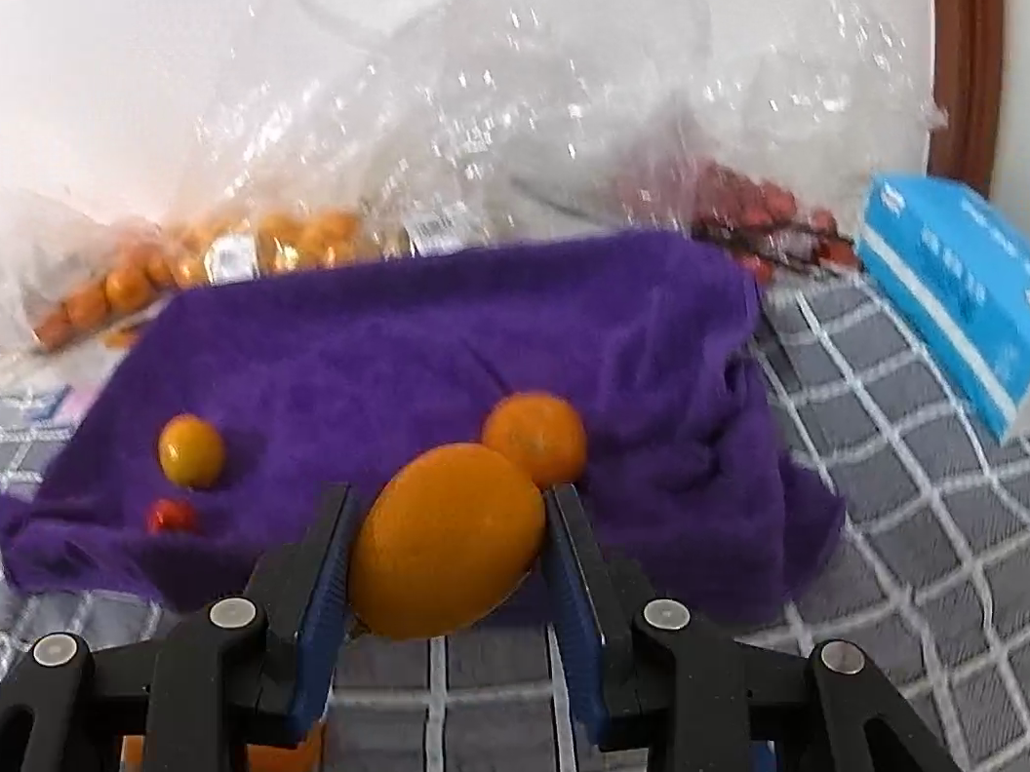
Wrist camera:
If the tiny red fruit at <171, 515> were picked up and set down at the towel at <439, 329>, it would have traveled across the image to the right.
In this picture, the tiny red fruit at <171, 515> is positioned, with respect to the larger oval orange at <449, 559>, to the left.
Judged by distance to the camera, the larger oval orange at <449, 559> versus the tiny red fruit at <171, 515> is closer.
Sliding the larger oval orange at <449, 559> over to the towel at <439, 329> would move it in the image in this vertical direction: up.
